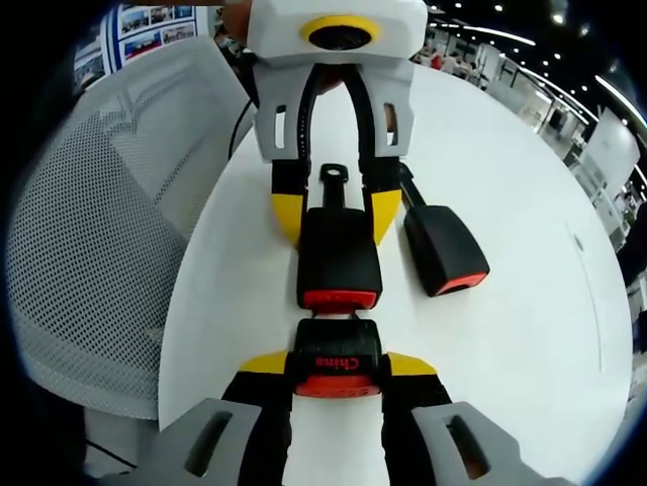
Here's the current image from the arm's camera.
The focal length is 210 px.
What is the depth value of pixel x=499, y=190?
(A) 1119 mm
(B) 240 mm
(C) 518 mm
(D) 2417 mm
B

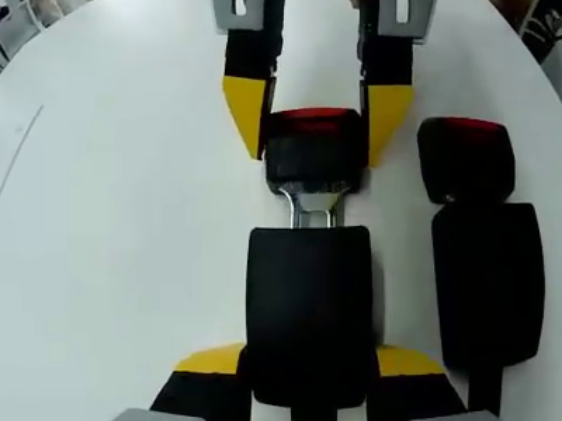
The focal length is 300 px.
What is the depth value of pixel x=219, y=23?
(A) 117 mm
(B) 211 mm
A

